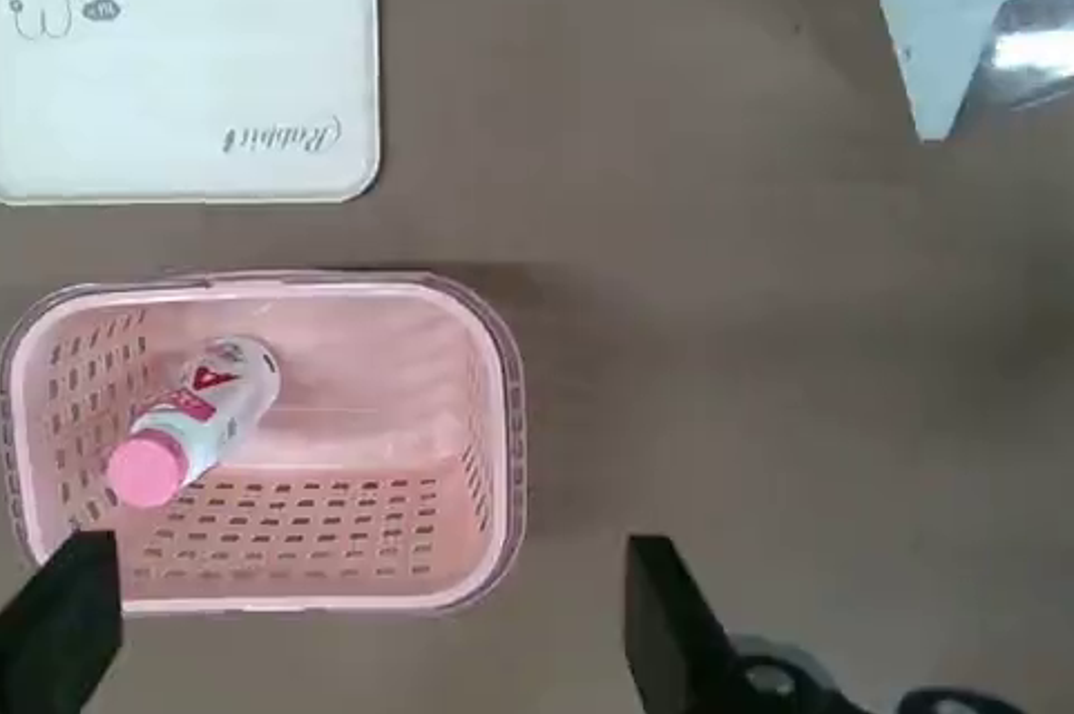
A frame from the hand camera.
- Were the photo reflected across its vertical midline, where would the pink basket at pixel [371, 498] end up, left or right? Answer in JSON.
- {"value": "right"}
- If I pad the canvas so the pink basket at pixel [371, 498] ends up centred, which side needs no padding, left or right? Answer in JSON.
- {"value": "right"}
